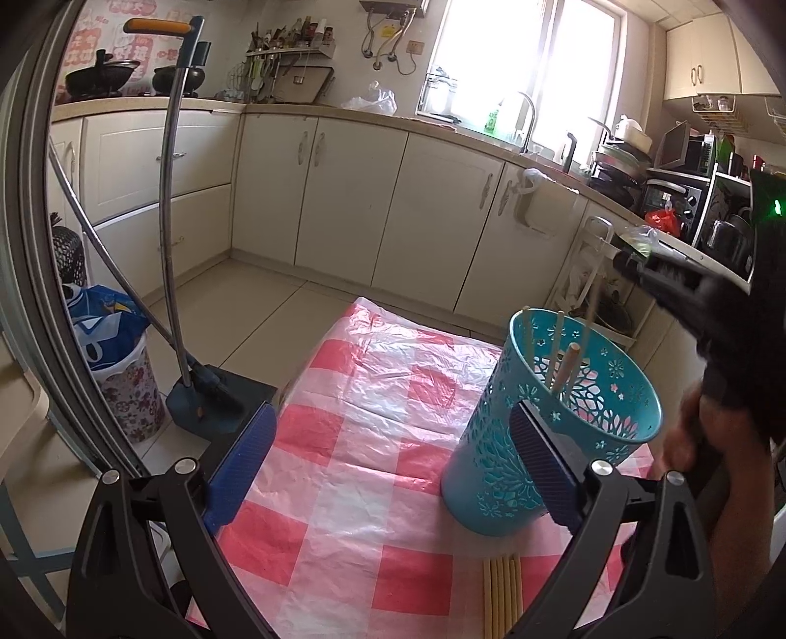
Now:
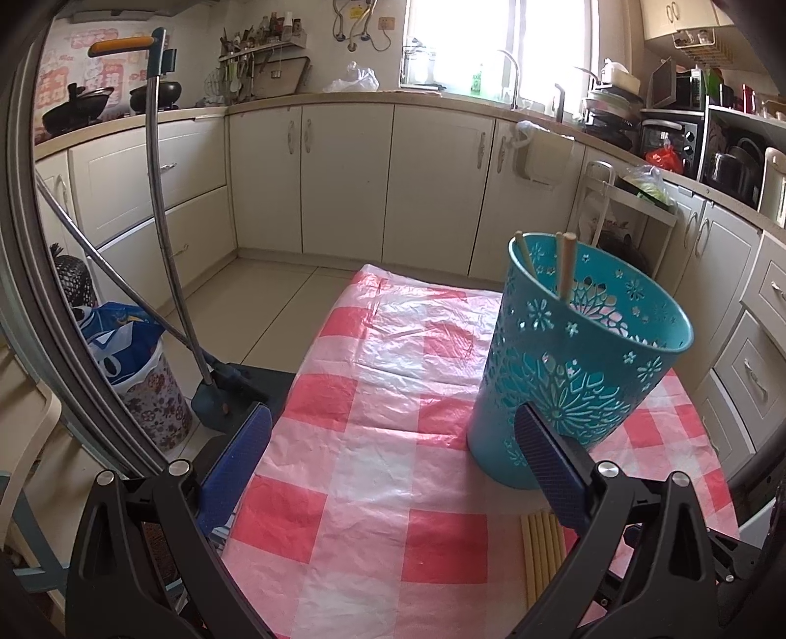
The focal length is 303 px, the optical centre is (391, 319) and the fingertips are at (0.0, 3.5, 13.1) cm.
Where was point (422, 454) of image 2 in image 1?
[398, 496]
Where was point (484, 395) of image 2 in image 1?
[463, 450]
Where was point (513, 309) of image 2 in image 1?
[504, 386]
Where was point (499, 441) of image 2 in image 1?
[473, 494]
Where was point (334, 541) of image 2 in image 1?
[311, 568]
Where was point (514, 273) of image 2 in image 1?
[510, 354]
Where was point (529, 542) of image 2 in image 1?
[489, 584]
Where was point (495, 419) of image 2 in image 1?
[471, 474]
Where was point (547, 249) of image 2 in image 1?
[541, 324]
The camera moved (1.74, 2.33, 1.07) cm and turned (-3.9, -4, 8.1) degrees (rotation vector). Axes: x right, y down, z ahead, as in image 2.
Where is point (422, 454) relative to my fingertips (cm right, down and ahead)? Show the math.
Same point in image 1: (398, 496)
Lens distortion: too large to triangulate
Depth by eye ≈ 22.6 cm
Right of the camera ≈ 2.5 cm
Down from the camera ≈ 10.9 cm
From the fingertips = (right, down, depth) − fingertips = (2.5, 10.9, 22.6) − (0.0, 3.5, 13.1) = (2.5, 7.4, 9.5) cm
Would the fingertips close on that exact spot? no
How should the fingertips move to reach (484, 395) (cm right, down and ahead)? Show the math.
Same point in image 1: (463, 450)
Lens distortion: too large to triangulate
Depth by eye ≈ 20.2 cm
Right of the camera ≈ 6.6 cm
Down from the camera ≈ 5.4 cm
From the fingertips = (right, down, depth) − fingertips = (6.6, 5.4, 20.2) − (0.0, 3.5, 13.1) = (6.6, 1.9, 7.1) cm
Would the fingertips close on that exact spot? no
